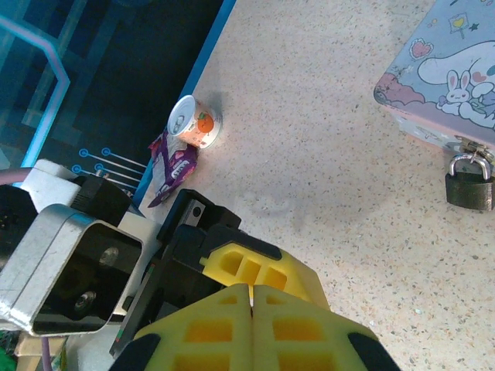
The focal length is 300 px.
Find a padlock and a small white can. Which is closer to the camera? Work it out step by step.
Padlock: at (469, 191), depth ~ 23.0 cm
Small white can: at (195, 123), depth ~ 49.4 cm
Compare the depths: 23.0 < 49.4
Answer: padlock
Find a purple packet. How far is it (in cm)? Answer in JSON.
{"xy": [174, 156], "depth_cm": 54.3}
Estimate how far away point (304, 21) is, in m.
0.464
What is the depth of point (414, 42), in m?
0.244
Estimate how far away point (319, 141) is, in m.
0.374
